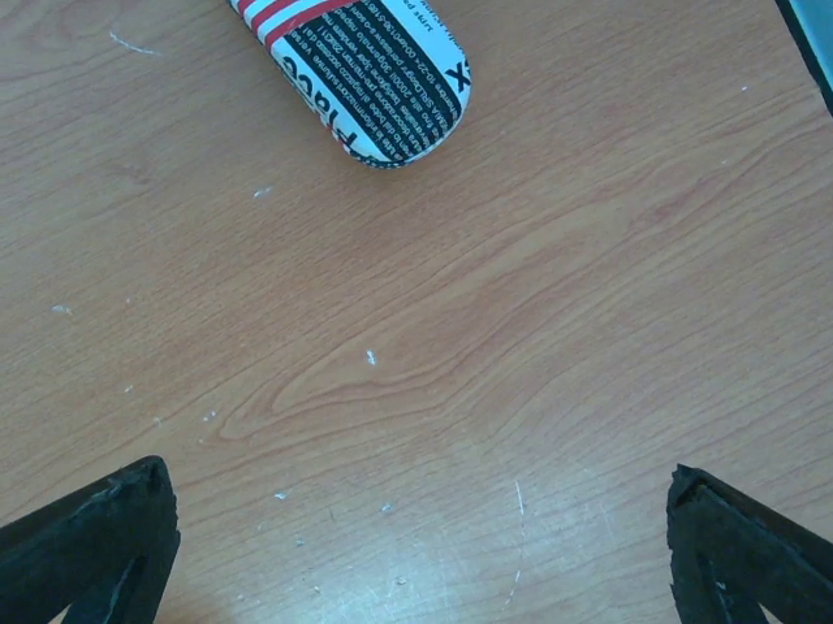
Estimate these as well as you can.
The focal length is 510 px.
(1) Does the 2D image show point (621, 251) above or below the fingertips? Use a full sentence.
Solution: In the 2D image, point (621, 251) is above the fingertips.
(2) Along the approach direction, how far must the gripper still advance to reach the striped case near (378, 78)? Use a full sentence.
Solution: The forward offset of the striped case near (378, 78) from the gripper's fingertips along the approach axis is 14.1 centimeters.
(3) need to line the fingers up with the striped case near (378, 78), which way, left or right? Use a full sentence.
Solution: Aligning the TCP with the striped case near (378, 78) requires a shift to the left.
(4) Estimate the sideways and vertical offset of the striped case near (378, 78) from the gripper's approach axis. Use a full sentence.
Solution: To center the striped case near (378, 78) on the tool axis, the gripper moves 1.8 centimeters left and 6.2 centimeters up.
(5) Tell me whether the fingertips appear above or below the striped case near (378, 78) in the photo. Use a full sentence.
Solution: In the photo, the fingertips are below the striped case near (378, 78).
